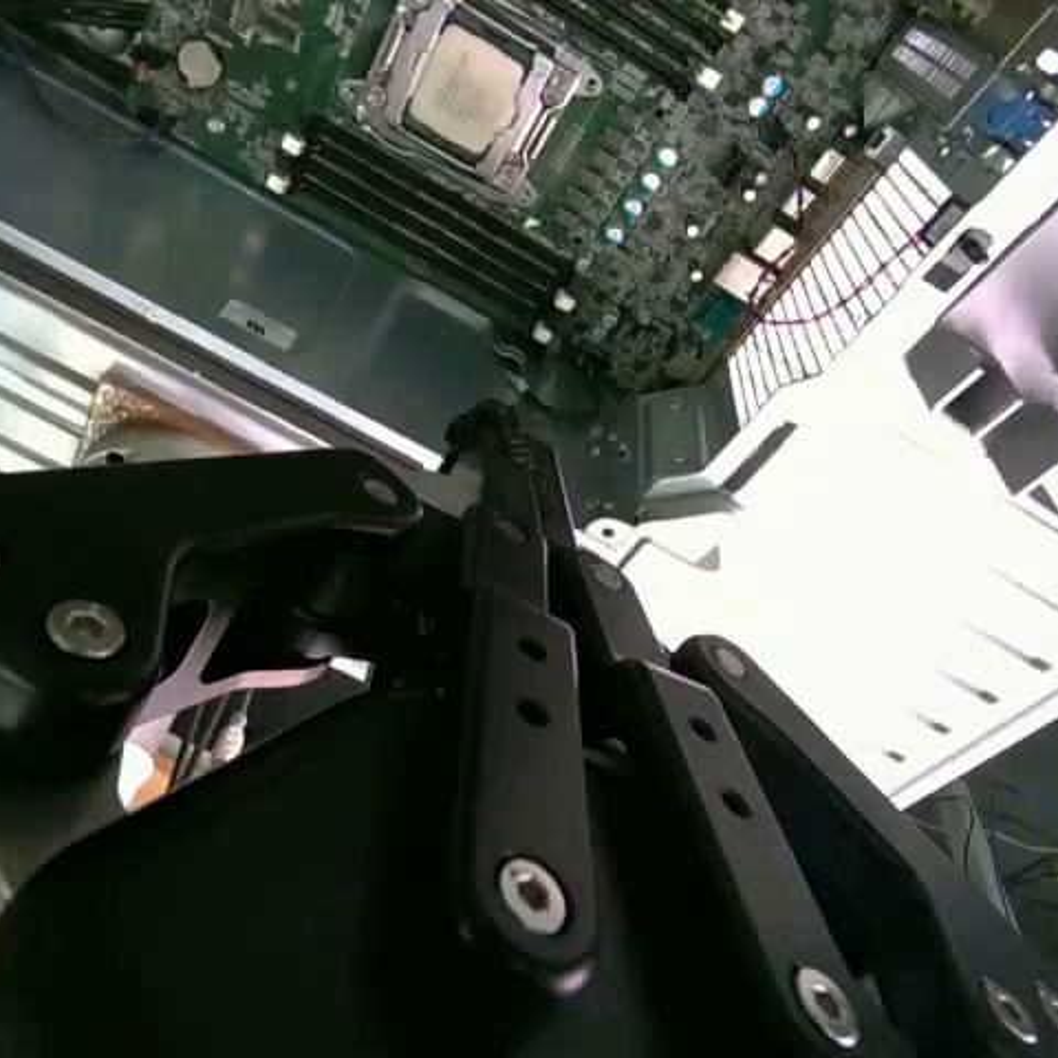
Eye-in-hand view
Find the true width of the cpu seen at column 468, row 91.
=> The cpu seen at column 468, row 91: about 4.6 centimetres.
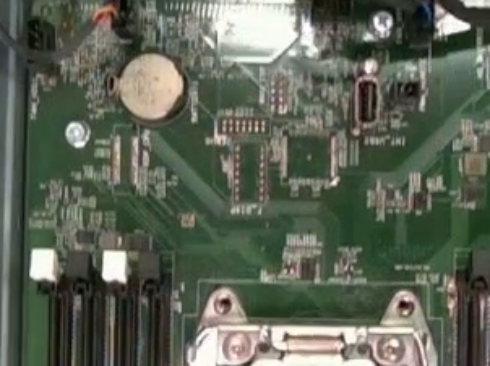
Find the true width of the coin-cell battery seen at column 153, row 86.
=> The coin-cell battery seen at column 153, row 86: about 2.2 centimetres.
